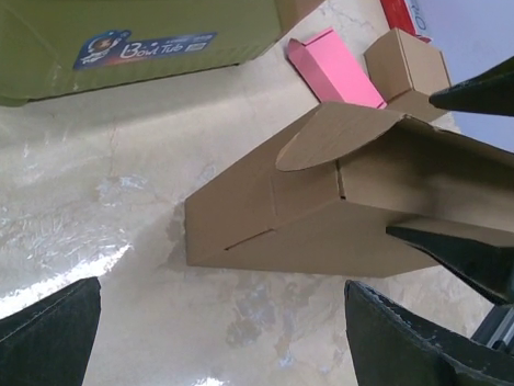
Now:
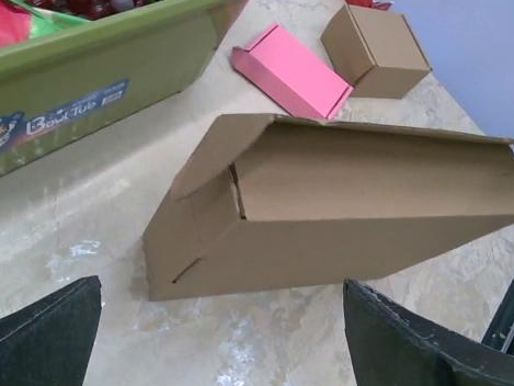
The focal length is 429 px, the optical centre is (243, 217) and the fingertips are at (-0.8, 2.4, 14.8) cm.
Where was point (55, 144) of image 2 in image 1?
[128, 77]
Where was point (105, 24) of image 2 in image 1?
out of view
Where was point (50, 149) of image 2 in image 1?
[122, 82]
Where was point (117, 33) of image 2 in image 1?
out of view
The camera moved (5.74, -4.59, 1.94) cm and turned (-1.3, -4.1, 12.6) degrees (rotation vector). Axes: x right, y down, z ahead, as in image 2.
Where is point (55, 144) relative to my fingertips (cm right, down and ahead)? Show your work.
Same point in image 1: (128, 77)
Lens distortion: small
With the camera's turn undone = (128, 77) rotated by (1.3, 4.1, -12.6) degrees = (131, 94)
Disparity in x = 131 - 55 = 76 px
Pixels from centre = 131 - 243 = -112 px
Depth = (focal length * move right - pixels from centre * move ahead) / disparity = (429 * 5.74 - (-112) * 1.94) / 76 = (2462.46 - (-217.28)) / 76 = 2679.74 / 76 = 35.3 cm
Right of the camera: about -15.7 cm
Down from the camera: about -6.1 cm
Offset = (right, down, depth) - fingertips = (-15.7, -6.1, 35.3) - (-0.8, 2.4, 14.8) = (-14.9, -8.5, 20.5) cm
Is that point where the fingertips would close? no
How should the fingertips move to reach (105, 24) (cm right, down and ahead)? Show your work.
Same point in image 1: out of view, so can't triangulate
Depth: about 23.9 cm
Right of the camera: about -7.8 cm
Down from the camera: about -10.9 cm
Offset = (right, down, depth) - fingertips = (-7.8, -10.9, 23.9) - (-0.8, 2.4, 14.8) = (-7.0, -13.3, 9.1) cm
Is that point where the fingertips would close? no
